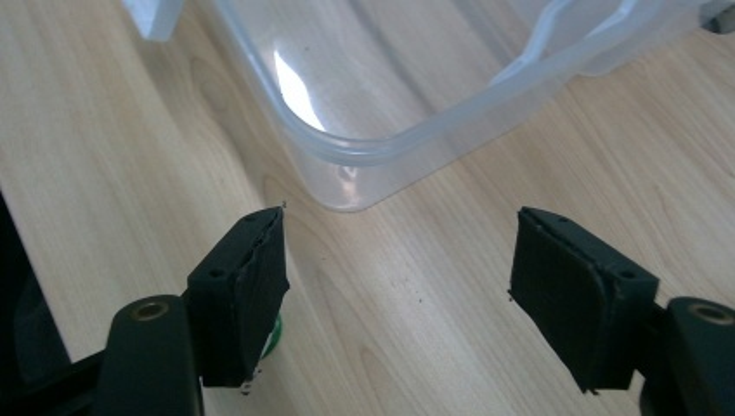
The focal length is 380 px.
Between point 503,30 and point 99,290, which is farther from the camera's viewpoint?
point 503,30

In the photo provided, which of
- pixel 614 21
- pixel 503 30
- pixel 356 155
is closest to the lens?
pixel 356 155

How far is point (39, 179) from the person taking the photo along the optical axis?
0.22 metres

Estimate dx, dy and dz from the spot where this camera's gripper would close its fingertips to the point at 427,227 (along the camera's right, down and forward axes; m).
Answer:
(0.028, 0.006, 0.120)

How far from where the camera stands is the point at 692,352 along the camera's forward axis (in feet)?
0.18

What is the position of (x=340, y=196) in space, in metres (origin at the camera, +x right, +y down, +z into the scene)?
(-0.016, -0.007, 0.232)

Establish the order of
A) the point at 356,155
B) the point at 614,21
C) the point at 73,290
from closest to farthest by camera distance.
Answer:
1. the point at 356,155
2. the point at 614,21
3. the point at 73,290

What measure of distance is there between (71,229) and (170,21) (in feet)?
0.42

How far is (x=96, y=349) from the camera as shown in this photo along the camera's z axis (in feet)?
0.64

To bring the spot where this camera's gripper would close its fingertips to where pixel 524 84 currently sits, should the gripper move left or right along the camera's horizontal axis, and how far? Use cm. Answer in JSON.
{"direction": "right", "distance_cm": 5.6}

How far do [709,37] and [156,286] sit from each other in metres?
0.44

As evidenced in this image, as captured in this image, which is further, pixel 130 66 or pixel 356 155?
pixel 130 66

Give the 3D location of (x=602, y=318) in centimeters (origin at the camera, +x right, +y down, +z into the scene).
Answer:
(4.3, 2.0, 6.8)

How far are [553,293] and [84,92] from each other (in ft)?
0.92

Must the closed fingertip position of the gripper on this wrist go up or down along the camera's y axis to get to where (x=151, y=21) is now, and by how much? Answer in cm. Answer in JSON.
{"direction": "up", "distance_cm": 9.8}

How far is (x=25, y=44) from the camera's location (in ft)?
0.79

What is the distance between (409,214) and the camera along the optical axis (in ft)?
0.77

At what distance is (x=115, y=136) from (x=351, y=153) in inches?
6.98

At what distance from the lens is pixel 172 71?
24.4 centimetres

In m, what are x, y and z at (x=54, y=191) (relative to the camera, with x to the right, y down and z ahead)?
(-0.180, -0.009, 0.216)

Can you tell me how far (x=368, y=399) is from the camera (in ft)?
0.66

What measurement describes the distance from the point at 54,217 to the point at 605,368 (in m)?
0.26

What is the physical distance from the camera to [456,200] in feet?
0.78

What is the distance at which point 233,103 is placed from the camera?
0.24 metres

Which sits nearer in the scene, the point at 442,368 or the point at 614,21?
the point at 614,21

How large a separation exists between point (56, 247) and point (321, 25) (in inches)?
8.41

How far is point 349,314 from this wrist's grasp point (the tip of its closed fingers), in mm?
116
